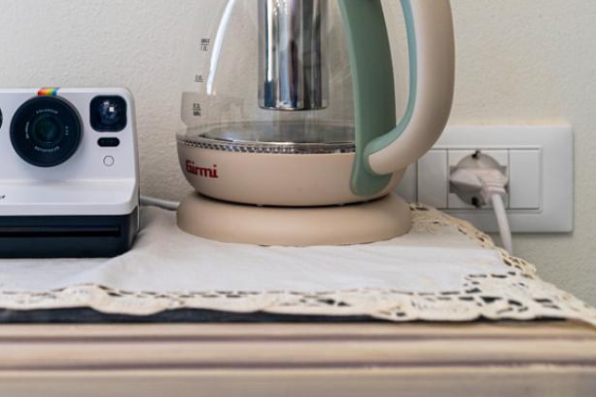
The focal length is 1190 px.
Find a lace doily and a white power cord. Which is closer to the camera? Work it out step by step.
Lace doily: at (239, 281), depth ≈ 64.7 cm
White power cord: at (483, 189), depth ≈ 84.0 cm
Comparison: 64.7 < 84.0
Answer: lace doily
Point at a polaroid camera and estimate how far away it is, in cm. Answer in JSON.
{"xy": [42, 173], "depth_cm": 73.1}
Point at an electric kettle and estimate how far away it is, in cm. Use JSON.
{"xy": [314, 83], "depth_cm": 74.5}
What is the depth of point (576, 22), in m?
0.867
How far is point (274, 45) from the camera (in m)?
0.748
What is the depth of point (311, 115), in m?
0.744
